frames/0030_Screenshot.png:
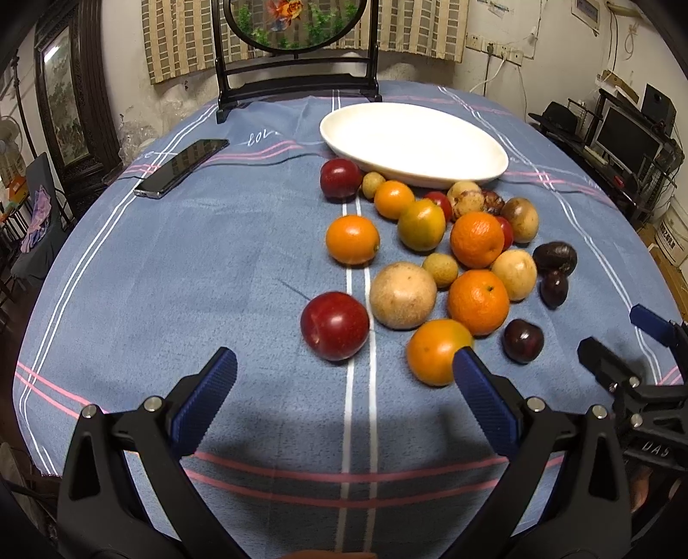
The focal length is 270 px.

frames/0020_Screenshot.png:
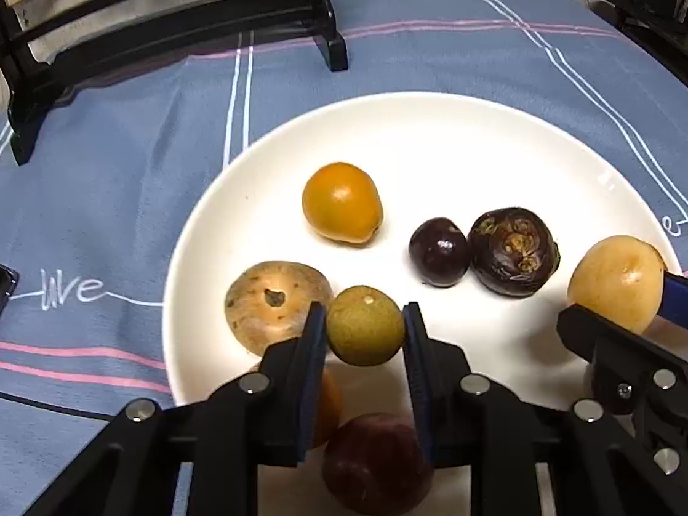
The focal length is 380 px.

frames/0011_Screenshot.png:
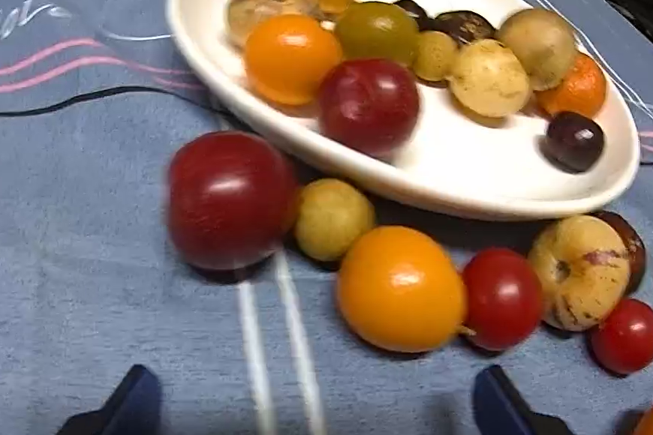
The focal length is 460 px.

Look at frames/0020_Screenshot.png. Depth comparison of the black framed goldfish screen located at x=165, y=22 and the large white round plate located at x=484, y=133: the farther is the black framed goldfish screen.
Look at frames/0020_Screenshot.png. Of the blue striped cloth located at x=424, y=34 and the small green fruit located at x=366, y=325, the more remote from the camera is the blue striped cloth.
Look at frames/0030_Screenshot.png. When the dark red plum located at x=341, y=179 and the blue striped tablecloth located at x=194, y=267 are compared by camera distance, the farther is the dark red plum.
